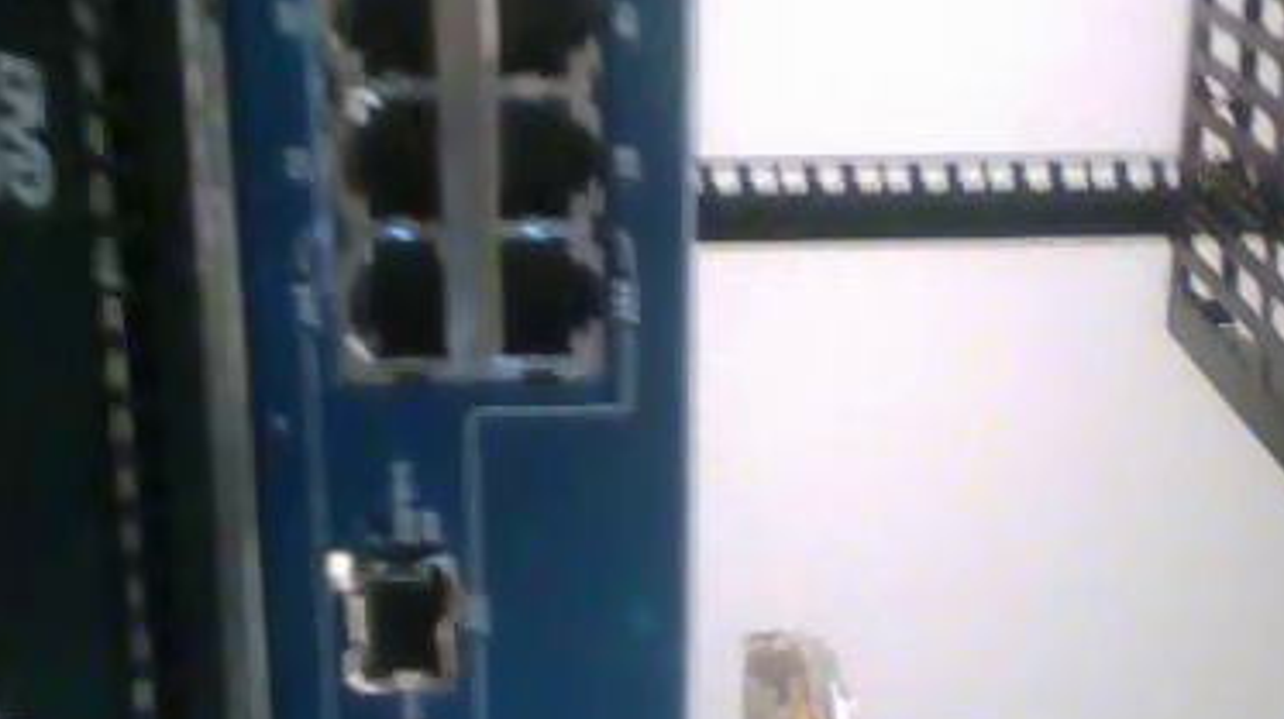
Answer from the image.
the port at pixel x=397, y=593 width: 1.1 centimetres
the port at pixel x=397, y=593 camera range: 21.1 centimetres
